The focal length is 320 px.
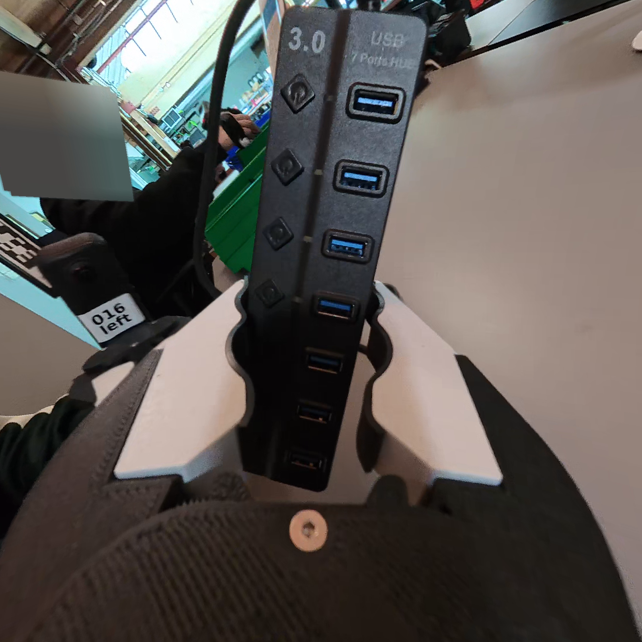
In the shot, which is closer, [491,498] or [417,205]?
[491,498]

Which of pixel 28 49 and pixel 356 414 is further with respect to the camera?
pixel 28 49

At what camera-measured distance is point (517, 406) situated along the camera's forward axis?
0.543 ft

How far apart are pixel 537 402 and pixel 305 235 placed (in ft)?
0.461

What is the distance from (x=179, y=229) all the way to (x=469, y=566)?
0.900 m

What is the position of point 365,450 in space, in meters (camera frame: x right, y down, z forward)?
(0.011, 0.032, 0.081)

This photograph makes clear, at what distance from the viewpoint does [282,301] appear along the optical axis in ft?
0.381

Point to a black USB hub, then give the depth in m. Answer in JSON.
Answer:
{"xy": [338, 196], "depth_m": 0.102}

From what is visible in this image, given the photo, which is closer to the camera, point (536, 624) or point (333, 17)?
point (536, 624)

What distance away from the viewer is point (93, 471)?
0.061 meters

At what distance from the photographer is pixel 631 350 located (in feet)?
0.493

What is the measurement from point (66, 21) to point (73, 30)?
10.4cm

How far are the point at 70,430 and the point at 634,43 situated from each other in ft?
2.069

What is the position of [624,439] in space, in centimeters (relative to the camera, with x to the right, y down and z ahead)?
(12.2, 4.7, 13.4)

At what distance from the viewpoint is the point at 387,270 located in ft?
0.991

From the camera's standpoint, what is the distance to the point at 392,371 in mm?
86

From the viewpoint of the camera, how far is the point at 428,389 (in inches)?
3.20

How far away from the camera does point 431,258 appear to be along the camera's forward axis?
274 mm
